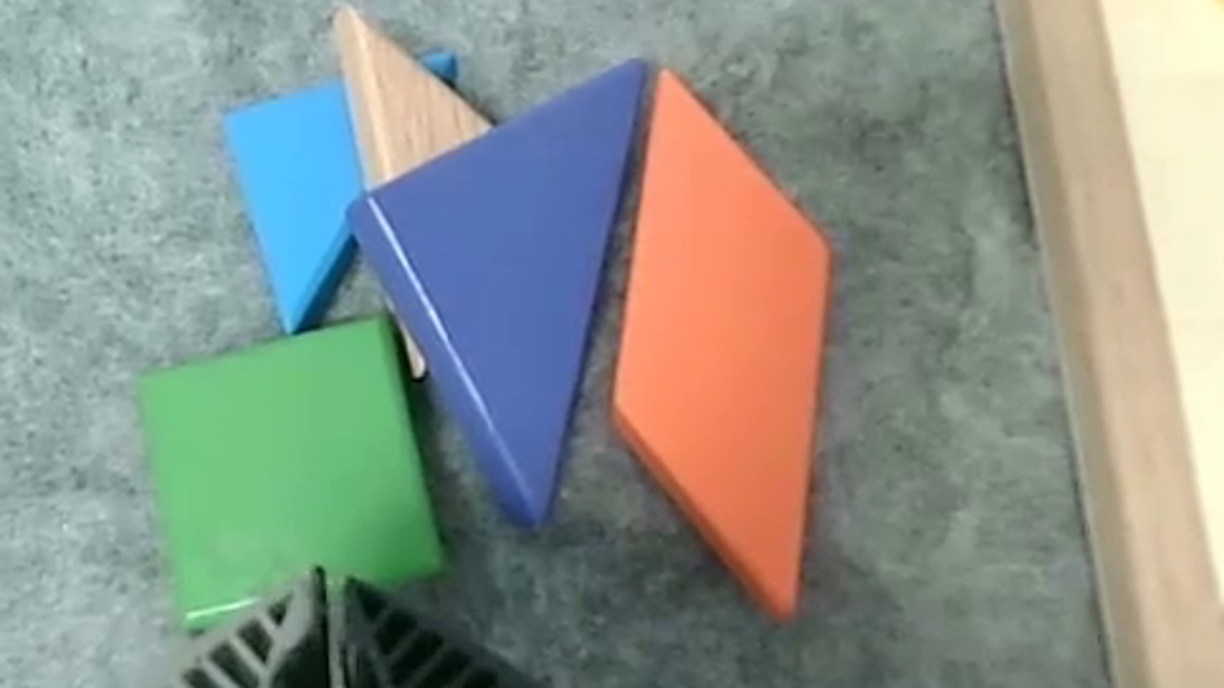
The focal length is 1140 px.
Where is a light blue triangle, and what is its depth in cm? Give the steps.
Location: (289, 185)
Opposite edges: (279, 98), (333, 285)
Size in pixels = √((333 - 279)² + (285 - 98)²) = 195 px
Physical size ≈ 2.8 cm
Distance = focal length × physical size / size in pixels = 1140 × 2.8 / 195 = 16.4 cm
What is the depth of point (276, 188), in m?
0.157
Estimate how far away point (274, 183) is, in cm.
15.7
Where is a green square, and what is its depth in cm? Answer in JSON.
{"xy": [289, 464], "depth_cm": 14.1}
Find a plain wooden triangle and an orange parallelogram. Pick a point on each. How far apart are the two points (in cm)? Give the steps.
Plain wooden triangle: at (398, 92), depth ≈ 14.8 cm
Orange parallelogram: at (724, 332), depth ≈ 14.4 cm
Gap across the image ≈ 5.2 cm
Depth gap = 14.8 - 14.4 = 0.4 cm
Total distance = √(gap across the image² + depth gap²) = √(5.2² + 0.4²) = 5.2 cm
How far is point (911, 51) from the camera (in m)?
0.160
